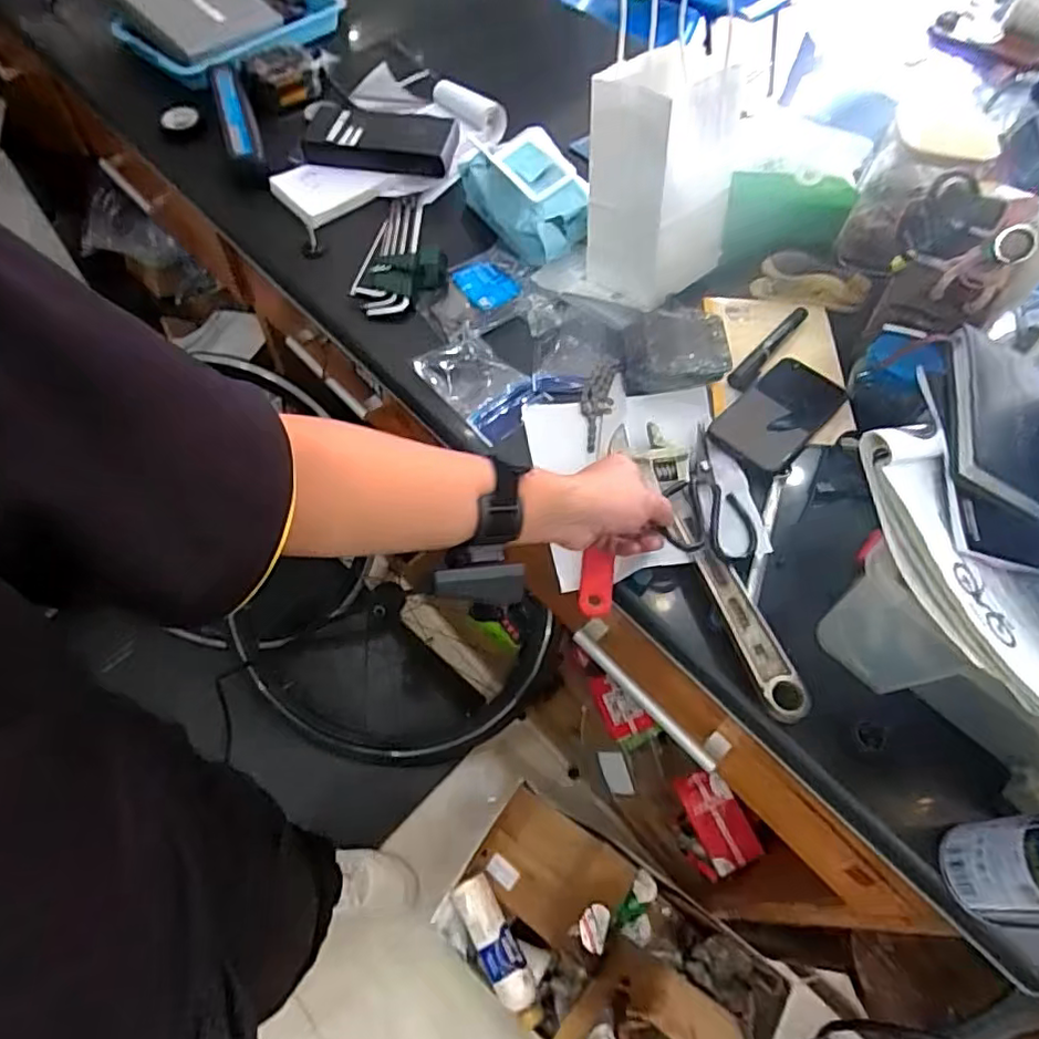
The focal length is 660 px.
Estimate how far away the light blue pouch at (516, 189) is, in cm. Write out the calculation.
Opposite edges: (491, 151), (574, 250)
True span ≈ 16.5 cm
Apparent span = √((574 − 491)² + (250 − 151)²) = 129 px
Depth = focal length × true span / apparent span = 660 × 16.5 / 129 = 84.4 cm
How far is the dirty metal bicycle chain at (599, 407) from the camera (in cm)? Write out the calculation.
Opposite edges: (601, 367), (613, 451)
True span ≈ 9.2 cm
Apparent span = √((613 − 601)² + (451 − 367)²) = 85 px
Depth = focal length × true span / apparent span = 660 × 9.2 / 85 = 71.4 cm
